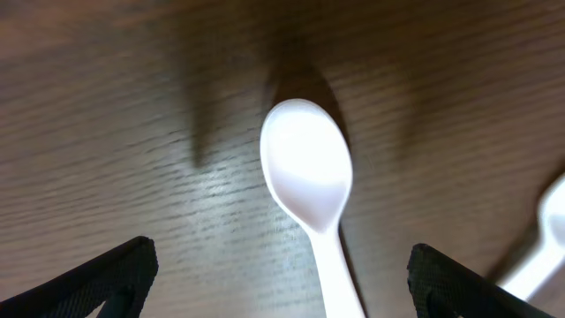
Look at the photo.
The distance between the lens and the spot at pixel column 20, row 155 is 4.7 inches.
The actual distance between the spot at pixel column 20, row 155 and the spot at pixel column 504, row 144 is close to 7.7 inches.
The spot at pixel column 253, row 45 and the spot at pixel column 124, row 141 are 2.5 inches apart.
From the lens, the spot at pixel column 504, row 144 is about 4.3 inches away.
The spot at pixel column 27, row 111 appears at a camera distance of 4.3 inches.
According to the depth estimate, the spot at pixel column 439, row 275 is 3.1 inches from the camera.
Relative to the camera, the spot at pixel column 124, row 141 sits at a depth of 4.5 inches.
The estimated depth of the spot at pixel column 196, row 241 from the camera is 5.3 inches.
